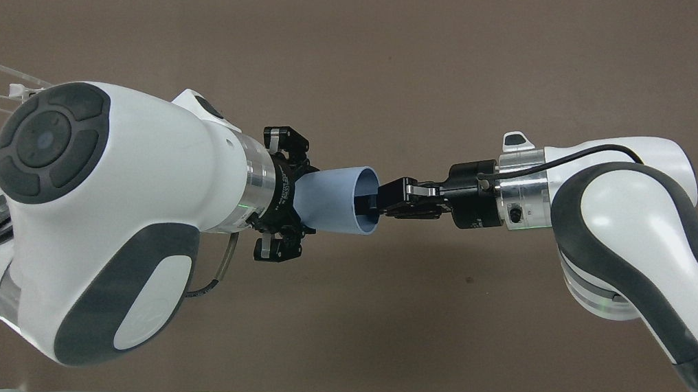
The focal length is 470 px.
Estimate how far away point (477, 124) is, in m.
0.861
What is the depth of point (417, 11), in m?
0.882
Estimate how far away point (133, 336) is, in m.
0.300
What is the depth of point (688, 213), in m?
0.337
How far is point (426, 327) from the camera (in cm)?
83.1
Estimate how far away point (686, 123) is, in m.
0.864
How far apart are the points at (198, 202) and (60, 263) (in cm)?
8.4
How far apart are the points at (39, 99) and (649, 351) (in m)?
0.933
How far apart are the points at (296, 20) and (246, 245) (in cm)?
42.6
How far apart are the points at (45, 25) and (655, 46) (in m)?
1.146
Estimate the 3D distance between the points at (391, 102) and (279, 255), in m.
0.467
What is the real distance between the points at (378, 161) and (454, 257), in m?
0.220
